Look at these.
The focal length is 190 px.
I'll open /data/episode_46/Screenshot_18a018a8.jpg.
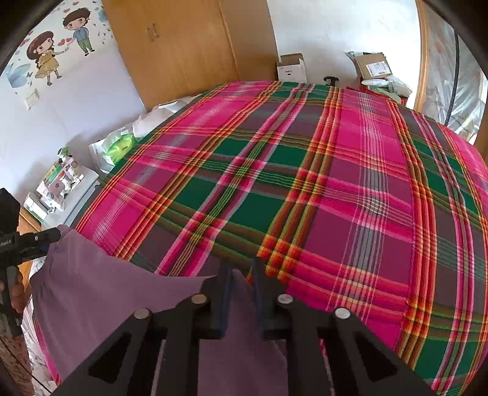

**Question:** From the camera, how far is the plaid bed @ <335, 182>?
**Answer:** approx. 16.1 cm

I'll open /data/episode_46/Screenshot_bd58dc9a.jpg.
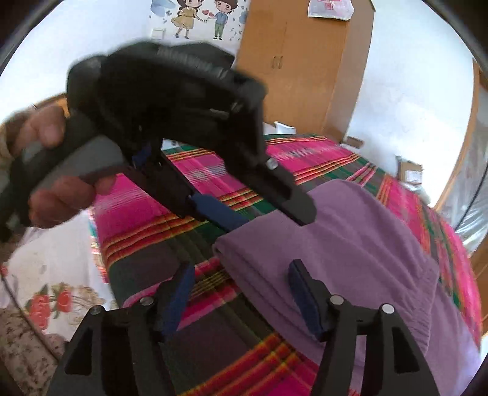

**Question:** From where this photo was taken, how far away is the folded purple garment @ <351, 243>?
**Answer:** approx. 15.4 cm

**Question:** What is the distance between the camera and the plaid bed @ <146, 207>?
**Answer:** approx. 18.2 cm

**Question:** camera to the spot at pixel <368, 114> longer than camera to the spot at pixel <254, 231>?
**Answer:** yes

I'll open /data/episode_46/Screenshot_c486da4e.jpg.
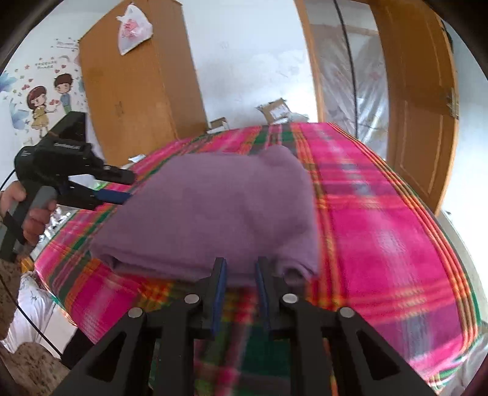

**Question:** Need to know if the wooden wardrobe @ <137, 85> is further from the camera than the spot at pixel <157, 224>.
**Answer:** yes

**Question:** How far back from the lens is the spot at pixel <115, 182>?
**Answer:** approx. 18.4 cm

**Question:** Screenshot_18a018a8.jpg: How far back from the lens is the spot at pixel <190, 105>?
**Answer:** approx. 37.5 cm

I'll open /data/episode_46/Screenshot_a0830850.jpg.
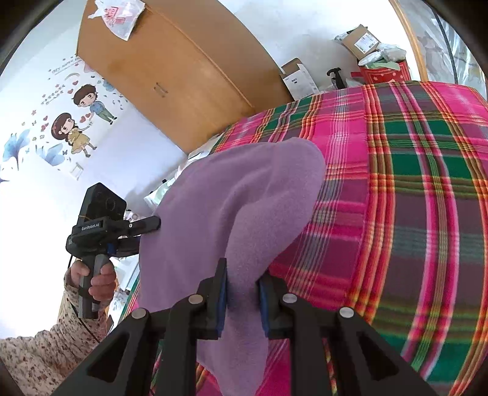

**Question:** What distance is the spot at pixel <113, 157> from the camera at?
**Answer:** approx. 109.4 cm

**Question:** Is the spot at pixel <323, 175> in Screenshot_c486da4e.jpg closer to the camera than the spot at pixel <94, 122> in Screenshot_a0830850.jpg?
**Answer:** yes

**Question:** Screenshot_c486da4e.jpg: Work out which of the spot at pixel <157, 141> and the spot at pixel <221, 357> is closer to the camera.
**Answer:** the spot at pixel <221, 357>

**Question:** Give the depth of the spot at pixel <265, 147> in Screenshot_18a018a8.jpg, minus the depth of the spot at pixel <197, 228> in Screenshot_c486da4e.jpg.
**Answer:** 5.6 cm

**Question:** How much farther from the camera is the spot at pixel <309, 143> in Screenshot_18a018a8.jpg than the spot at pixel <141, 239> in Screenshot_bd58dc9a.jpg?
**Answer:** 5.3 cm

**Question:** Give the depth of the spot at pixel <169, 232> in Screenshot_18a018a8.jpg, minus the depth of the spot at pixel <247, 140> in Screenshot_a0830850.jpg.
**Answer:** -27.0 cm

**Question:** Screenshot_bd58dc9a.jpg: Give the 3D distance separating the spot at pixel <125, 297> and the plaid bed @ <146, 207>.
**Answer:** approx. 10.2 cm

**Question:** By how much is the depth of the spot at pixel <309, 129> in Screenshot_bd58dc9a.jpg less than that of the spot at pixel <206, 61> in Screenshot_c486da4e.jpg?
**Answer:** 22.9 cm

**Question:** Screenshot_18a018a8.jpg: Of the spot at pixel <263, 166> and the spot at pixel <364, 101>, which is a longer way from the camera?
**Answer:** the spot at pixel <364, 101>

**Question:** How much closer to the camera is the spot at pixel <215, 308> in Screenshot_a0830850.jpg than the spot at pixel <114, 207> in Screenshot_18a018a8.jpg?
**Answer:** 13.7 cm

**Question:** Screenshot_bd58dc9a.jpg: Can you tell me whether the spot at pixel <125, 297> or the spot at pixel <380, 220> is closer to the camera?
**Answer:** the spot at pixel <125, 297>

